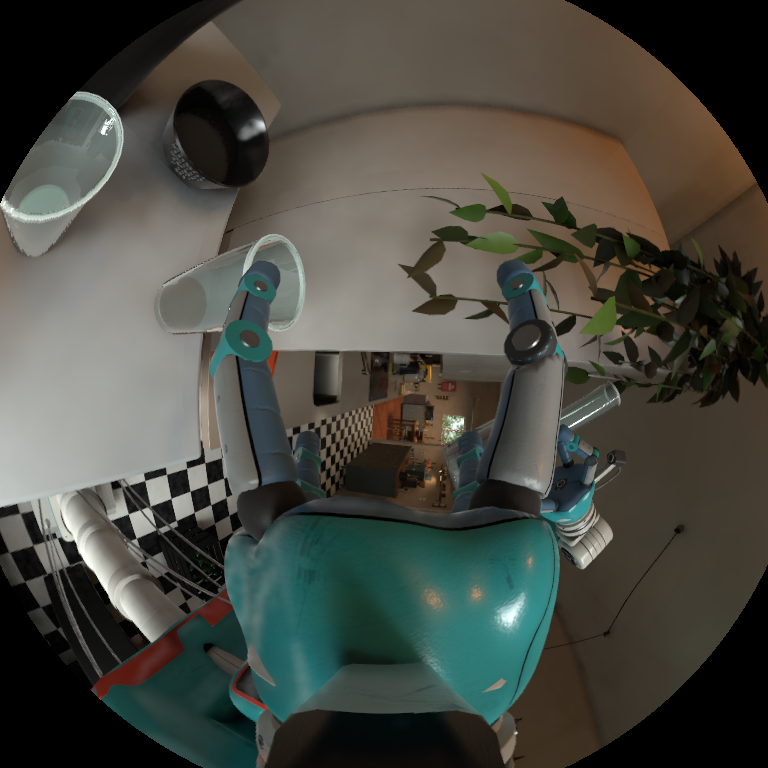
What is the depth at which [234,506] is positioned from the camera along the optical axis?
154.4 cm

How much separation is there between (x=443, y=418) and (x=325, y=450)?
255.78 inches

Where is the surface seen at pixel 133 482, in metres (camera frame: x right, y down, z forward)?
(-1.278, 0.502, 0.784)

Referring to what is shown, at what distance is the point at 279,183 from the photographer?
448mm

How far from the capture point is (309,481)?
0.390ft

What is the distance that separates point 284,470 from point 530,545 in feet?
0.154

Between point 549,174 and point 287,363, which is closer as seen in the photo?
point 549,174

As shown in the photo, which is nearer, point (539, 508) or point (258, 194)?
point (539, 508)

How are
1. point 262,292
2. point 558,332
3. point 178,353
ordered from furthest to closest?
point 558,332, point 178,353, point 262,292

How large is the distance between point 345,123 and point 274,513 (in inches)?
31.43

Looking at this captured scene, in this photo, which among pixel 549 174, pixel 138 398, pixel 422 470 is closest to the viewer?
pixel 138 398

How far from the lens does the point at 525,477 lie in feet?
0.135

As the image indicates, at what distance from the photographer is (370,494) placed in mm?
3516

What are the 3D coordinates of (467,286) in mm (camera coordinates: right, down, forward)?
(128, -150, 359)

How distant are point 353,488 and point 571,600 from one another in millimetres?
3138

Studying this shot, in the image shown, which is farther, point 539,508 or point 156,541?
point 156,541

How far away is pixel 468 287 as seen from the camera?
35.9 centimetres

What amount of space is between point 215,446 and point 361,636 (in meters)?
0.634

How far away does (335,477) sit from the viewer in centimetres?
347.5

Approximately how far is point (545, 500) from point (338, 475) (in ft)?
12.085

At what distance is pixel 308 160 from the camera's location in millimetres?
431

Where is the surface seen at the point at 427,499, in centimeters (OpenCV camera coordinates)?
(62.8, 166.8, 340.3)

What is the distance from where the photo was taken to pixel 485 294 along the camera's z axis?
1.159 feet
